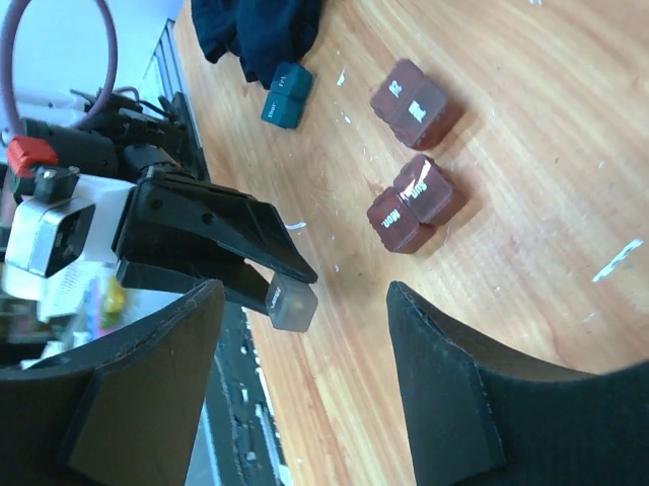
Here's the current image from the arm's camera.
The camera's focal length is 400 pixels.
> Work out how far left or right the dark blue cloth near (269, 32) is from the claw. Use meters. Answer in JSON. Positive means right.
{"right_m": -0.042}
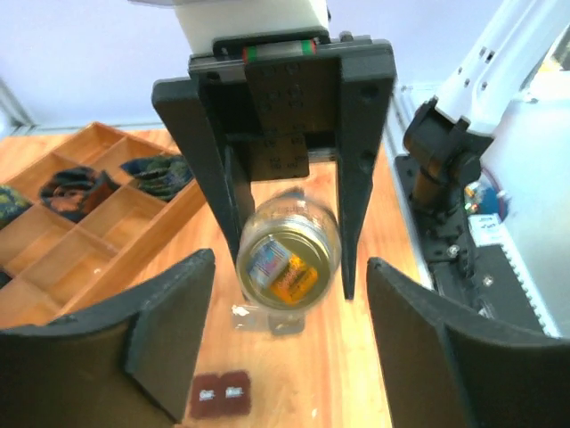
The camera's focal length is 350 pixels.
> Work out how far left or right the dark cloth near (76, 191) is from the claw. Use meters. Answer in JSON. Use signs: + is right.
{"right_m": -0.300}
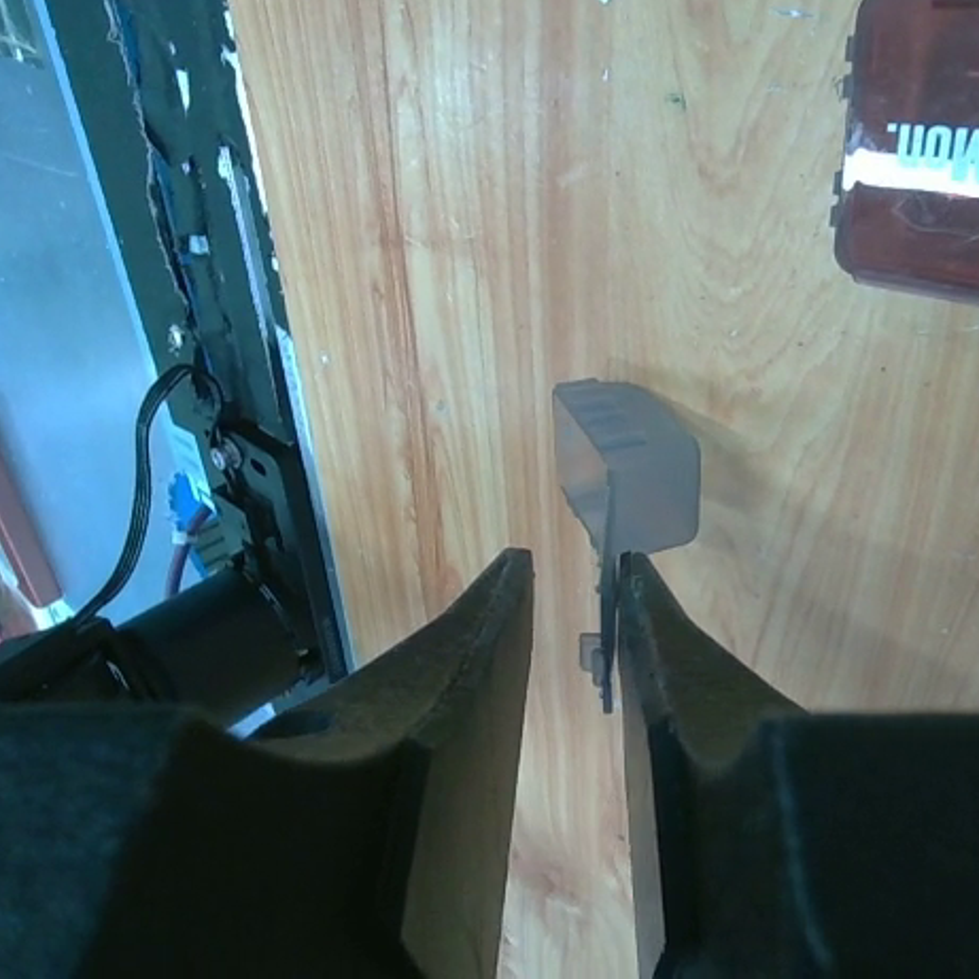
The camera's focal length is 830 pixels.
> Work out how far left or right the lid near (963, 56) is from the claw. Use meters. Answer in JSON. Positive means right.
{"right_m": 0.050}
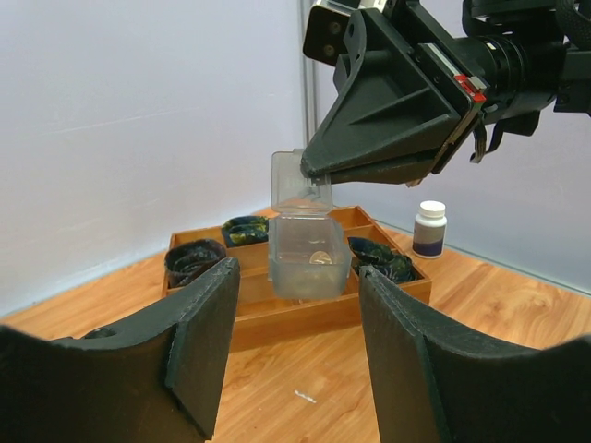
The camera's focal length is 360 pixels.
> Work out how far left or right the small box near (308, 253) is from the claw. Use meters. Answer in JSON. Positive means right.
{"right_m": 0.004}
